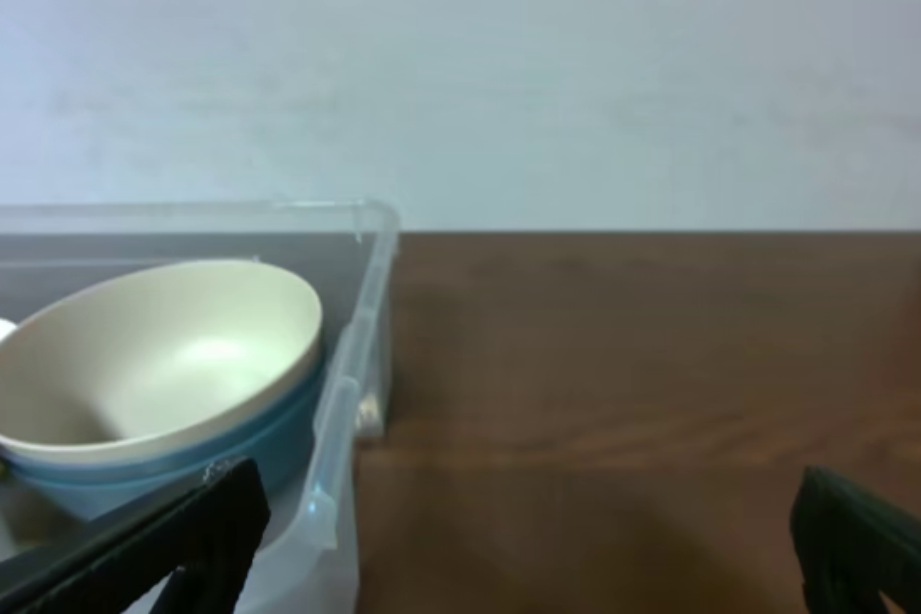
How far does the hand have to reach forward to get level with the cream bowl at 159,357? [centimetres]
22.5 centimetres
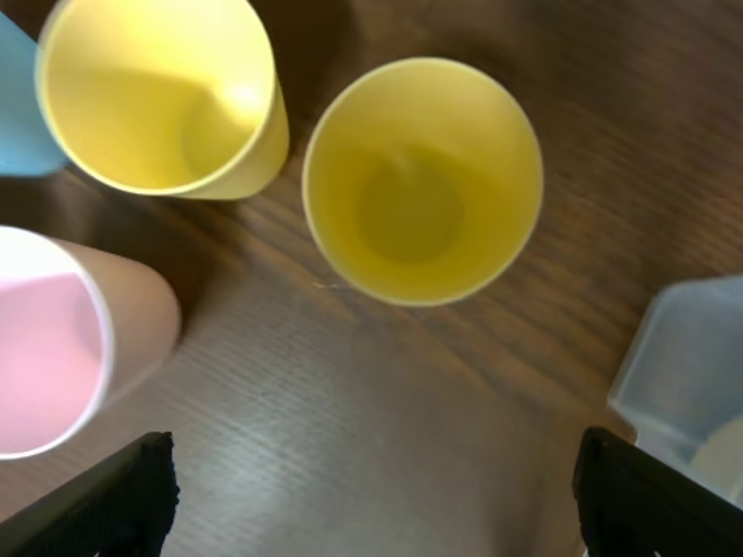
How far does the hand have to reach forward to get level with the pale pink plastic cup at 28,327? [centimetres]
11.6 centimetres
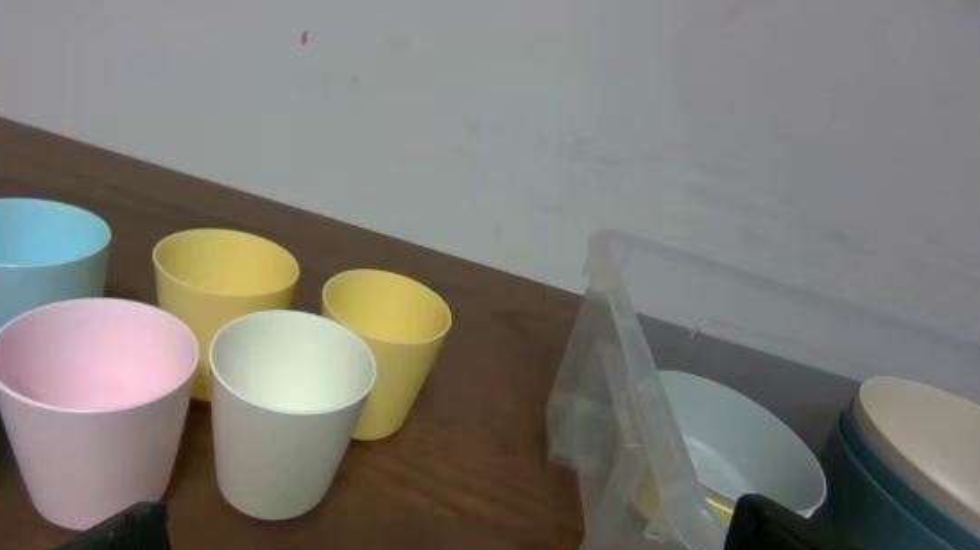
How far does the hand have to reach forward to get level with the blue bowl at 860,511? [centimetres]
17.6 centimetres
